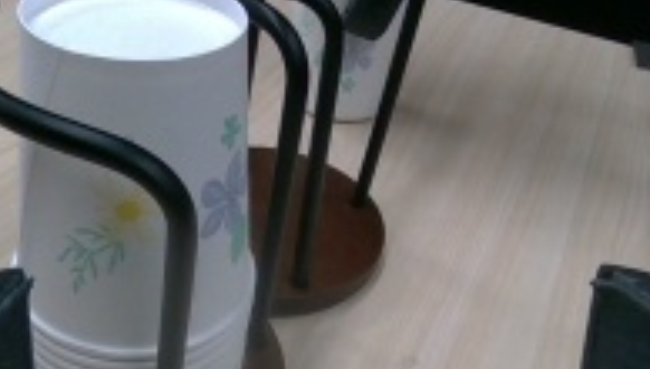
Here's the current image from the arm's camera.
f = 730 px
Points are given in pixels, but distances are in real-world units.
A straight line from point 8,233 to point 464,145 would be 0.25 meters long.
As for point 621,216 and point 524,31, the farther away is point 524,31.
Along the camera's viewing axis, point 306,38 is 0.51 meters out.
